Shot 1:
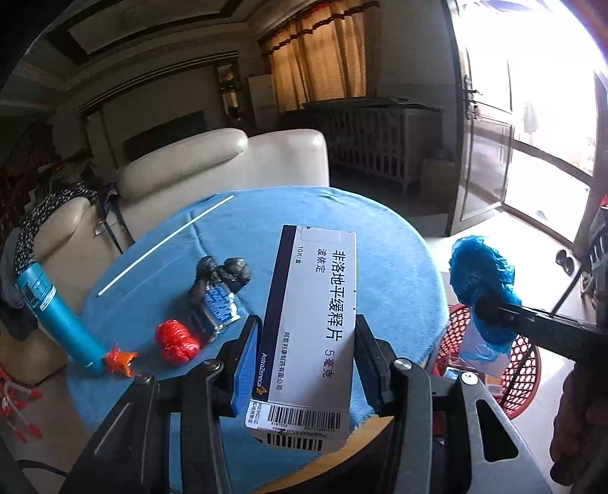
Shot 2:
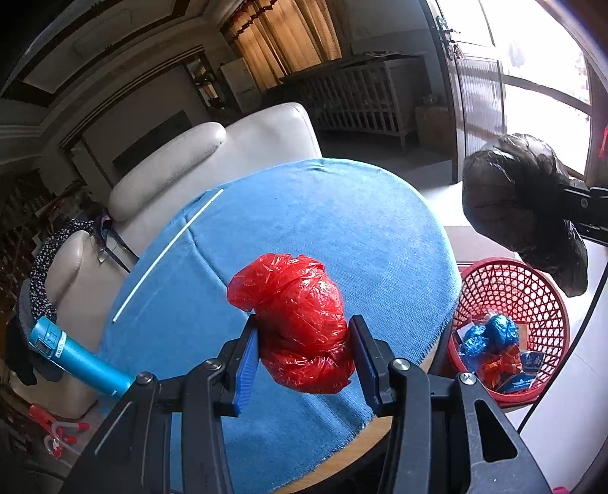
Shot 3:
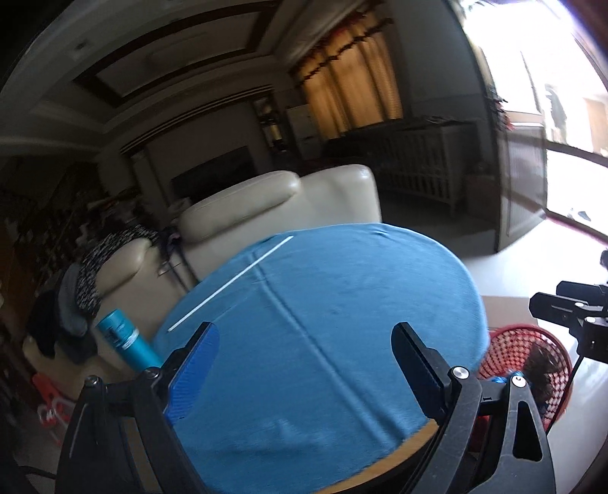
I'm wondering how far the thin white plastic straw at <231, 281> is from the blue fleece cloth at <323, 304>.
About 367mm, straight-line.

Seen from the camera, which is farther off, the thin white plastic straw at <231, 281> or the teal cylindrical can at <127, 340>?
I'd go with the thin white plastic straw.

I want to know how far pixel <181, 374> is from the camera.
Roughly 74mm from the viewpoint.

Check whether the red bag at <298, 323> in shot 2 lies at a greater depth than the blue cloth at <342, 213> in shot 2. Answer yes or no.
no

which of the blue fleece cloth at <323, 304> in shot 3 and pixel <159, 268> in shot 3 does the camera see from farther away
pixel <159, 268> in shot 3

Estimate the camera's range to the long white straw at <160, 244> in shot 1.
It's about 595mm away.

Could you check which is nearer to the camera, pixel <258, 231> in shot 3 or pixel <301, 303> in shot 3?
Pixel <301, 303> in shot 3 is closer.

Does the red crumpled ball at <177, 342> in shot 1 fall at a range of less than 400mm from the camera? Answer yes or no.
yes

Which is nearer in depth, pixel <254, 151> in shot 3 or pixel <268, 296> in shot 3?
Pixel <268, 296> in shot 3, it seems.

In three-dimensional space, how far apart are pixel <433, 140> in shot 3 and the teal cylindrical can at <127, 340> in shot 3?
I get 2127mm.

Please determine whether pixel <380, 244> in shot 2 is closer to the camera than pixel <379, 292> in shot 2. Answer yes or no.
no

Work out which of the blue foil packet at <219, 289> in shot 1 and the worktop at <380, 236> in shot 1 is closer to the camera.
The blue foil packet.

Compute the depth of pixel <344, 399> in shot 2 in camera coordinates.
I'd estimate 215mm.

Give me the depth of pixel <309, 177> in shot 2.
Its depth is about 589mm.

